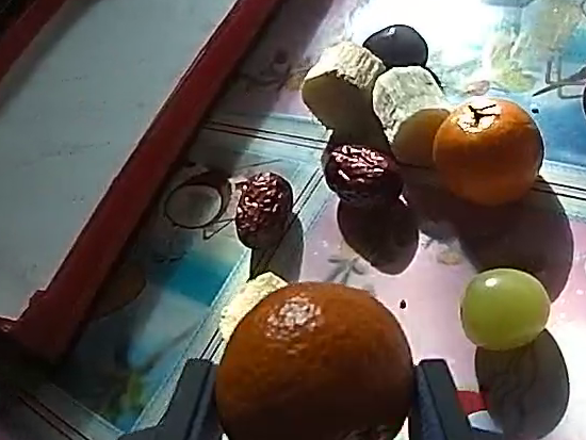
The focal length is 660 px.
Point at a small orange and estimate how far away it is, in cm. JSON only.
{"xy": [487, 150], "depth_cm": 19.6}
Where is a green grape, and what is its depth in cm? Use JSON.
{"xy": [505, 304], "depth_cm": 17.1}
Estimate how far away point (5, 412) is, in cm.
23.7
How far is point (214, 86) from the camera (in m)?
0.289
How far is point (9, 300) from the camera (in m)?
0.273
